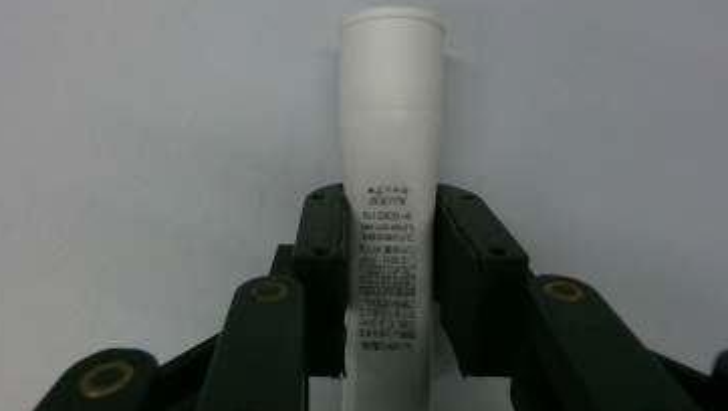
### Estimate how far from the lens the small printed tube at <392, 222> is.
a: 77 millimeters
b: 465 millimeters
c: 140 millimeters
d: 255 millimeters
a

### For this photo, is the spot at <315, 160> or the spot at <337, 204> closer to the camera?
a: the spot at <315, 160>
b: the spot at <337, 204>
b

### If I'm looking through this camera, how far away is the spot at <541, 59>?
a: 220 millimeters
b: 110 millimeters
b

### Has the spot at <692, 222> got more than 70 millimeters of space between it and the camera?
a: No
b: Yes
b

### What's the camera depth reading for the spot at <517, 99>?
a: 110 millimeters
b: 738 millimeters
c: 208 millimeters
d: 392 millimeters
a

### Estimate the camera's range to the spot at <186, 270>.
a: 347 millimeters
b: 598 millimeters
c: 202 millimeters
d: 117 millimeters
d

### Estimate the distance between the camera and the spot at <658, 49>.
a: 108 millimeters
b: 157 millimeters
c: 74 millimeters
a

